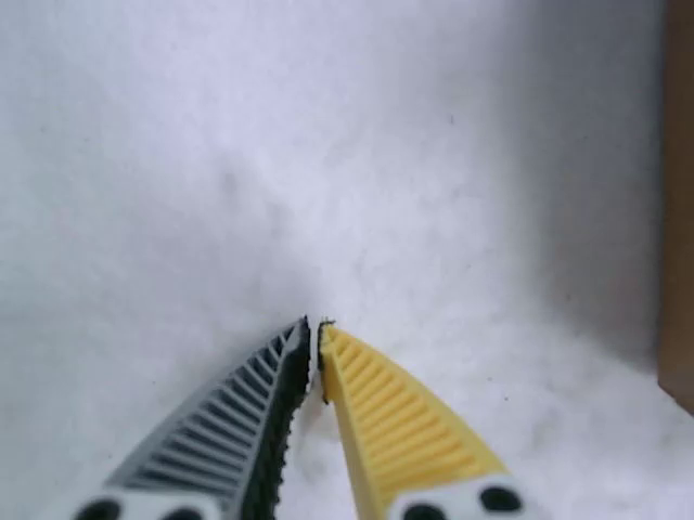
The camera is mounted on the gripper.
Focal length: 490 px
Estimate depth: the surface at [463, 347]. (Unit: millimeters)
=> 135 mm.
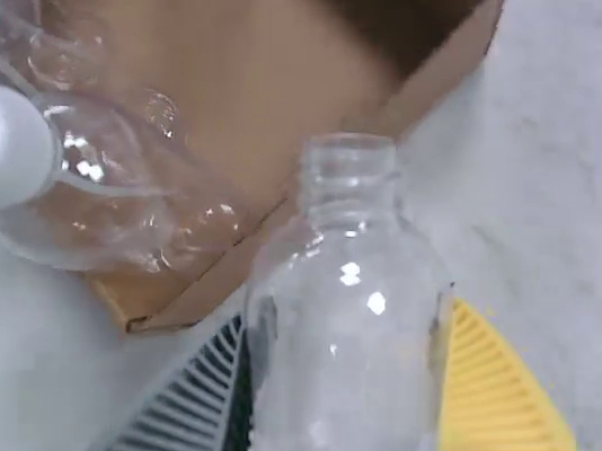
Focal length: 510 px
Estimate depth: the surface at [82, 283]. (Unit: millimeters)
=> 221 mm.
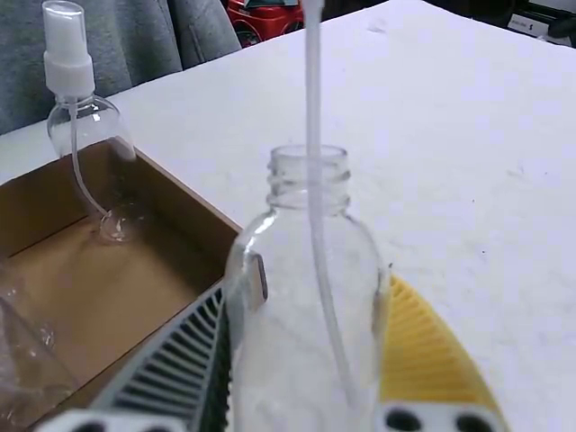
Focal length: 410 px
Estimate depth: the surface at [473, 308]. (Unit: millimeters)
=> 245 mm.
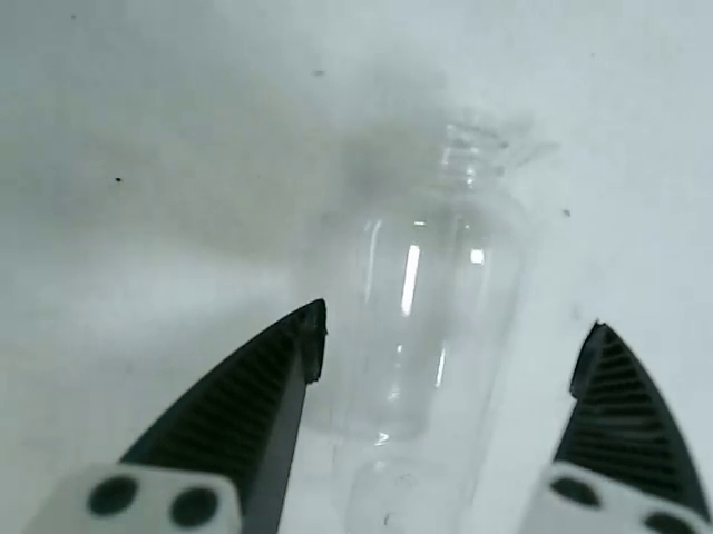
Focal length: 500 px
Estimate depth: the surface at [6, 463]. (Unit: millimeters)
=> 153 mm.
